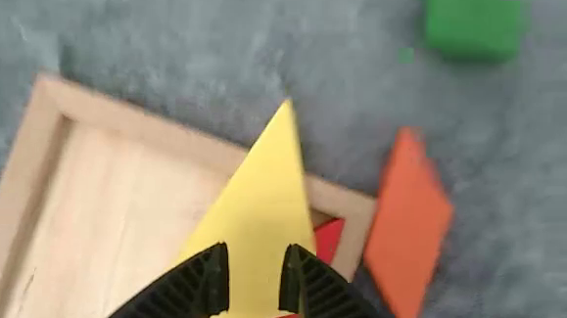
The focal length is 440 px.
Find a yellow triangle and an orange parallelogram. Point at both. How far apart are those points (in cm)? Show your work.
Yellow triangle: at (258, 200), depth ≈ 15.3 cm
Orange parallelogram: at (408, 228), depth ≈ 16.2 cm
Difference across the image ≈ 5.6 cm
Depth difference = 16.2 − 15.3 = 0.9 cm
Total distance = √(difference across the image² + depth difference²) = √(5.6² + 0.9²) = 5.7 cm
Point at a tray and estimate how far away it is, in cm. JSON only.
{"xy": [29, 159], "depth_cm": 14.2}
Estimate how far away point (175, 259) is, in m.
0.15
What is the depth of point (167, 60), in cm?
15.3
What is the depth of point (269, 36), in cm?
15.7
